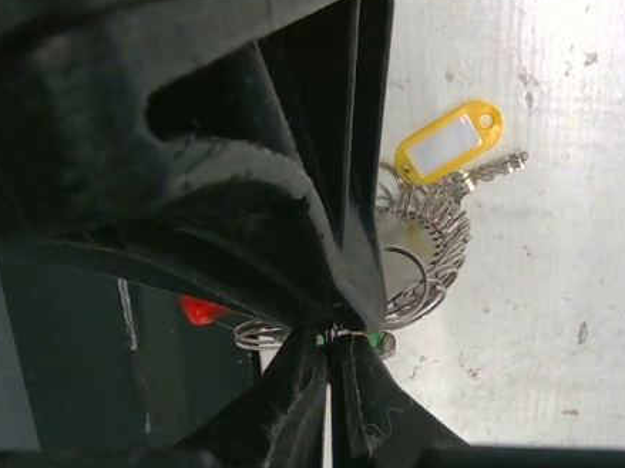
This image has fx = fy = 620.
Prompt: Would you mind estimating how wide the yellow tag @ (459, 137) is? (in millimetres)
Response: 22 millimetres

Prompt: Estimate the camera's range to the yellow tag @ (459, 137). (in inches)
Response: 10.5 inches

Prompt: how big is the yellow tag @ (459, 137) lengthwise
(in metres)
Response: 0.050 metres

